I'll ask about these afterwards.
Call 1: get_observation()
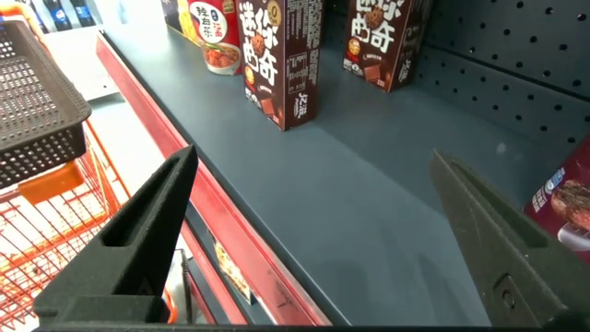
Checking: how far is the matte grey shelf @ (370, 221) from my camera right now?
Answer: Looks like 0.254m.
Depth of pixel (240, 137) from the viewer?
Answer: About 0.326m.
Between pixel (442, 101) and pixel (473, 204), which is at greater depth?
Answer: Looks like pixel (442, 101).
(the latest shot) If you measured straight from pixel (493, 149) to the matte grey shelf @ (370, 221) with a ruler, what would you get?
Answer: The distance is about 0.169m.
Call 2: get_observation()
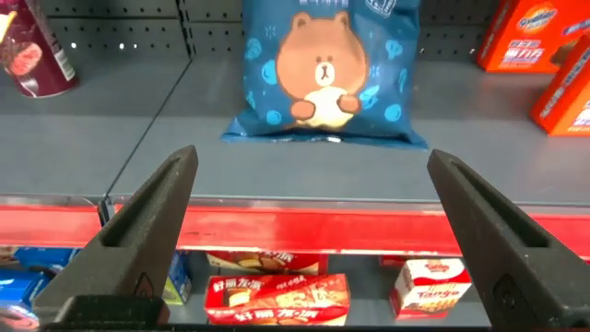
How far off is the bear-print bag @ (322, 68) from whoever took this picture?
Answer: Its depth is about 0.273m.
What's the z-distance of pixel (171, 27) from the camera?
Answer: Approximately 0.445m.
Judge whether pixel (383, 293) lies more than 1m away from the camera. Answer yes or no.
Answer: No
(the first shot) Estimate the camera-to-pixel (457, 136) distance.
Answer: About 0.330m from the camera.
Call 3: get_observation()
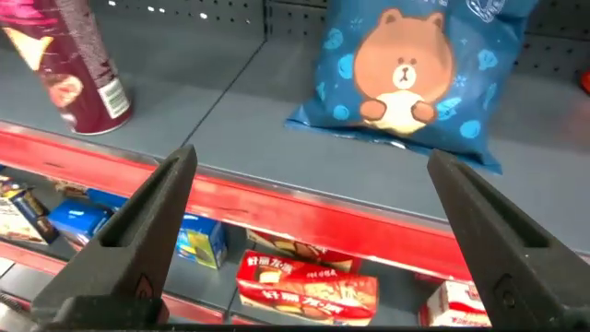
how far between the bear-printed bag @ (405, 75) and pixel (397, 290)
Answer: I'd say 0.500m.
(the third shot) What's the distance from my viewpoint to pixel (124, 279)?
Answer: 0.067m, roughly.
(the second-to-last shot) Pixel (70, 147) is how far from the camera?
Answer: Pixel (70, 147) sits about 0.319m away.
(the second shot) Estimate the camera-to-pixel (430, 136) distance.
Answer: Depth: 0.342m.
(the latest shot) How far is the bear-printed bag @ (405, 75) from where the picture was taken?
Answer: About 0.258m from the camera.
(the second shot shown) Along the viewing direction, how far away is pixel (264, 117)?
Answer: Roughly 0.293m from the viewpoint.
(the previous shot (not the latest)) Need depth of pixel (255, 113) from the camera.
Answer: About 0.303m.
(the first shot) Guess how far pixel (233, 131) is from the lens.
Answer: 0.333m, roughly.
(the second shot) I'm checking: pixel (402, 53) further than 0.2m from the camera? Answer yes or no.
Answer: Yes
